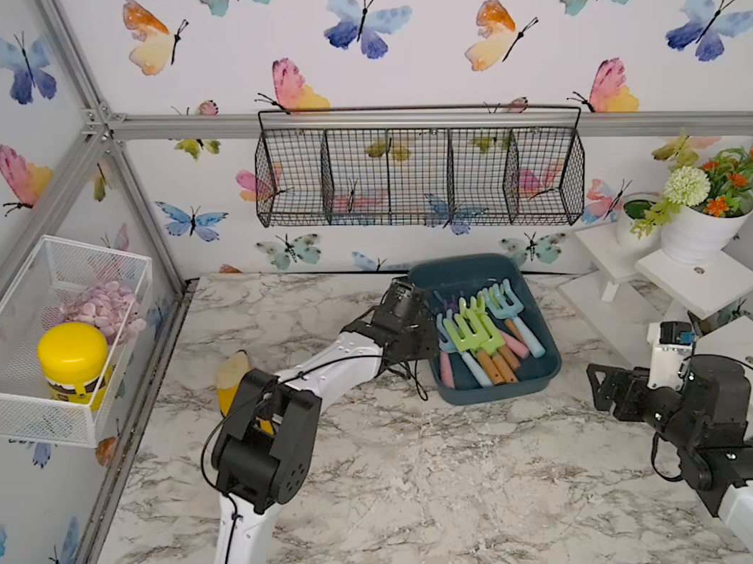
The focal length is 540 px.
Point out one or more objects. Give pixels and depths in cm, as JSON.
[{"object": "artificial flowers", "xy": [724, 185], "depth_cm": 84.3}, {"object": "pink items bag", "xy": [112, 308], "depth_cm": 70.5}, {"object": "yellow lidded jar", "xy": [73, 354], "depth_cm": 64.5}, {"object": "white flower pot", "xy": [696, 236], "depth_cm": 89.4}, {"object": "small white pot", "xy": [630, 207], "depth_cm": 104.2}]
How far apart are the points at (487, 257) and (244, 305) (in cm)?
55.2
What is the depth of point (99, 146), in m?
0.93
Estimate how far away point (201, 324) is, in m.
1.17
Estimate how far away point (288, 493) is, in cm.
59.3
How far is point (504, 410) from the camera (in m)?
1.03
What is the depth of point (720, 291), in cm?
91.7
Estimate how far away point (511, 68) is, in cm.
91.3
